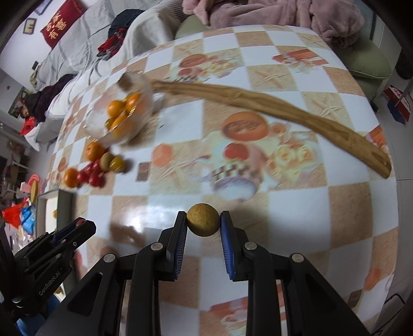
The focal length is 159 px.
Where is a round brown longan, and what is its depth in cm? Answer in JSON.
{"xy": [202, 219], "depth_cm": 10.2}
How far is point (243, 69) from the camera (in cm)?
19.3
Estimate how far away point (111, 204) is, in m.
0.196
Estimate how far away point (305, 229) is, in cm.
12.1
